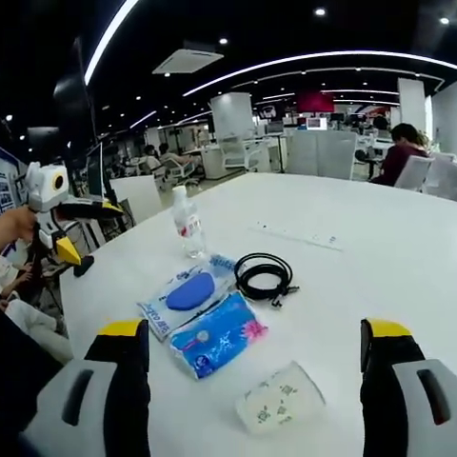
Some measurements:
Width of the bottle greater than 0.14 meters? no
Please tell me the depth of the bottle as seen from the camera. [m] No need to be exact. It's about 0.4 meters away.
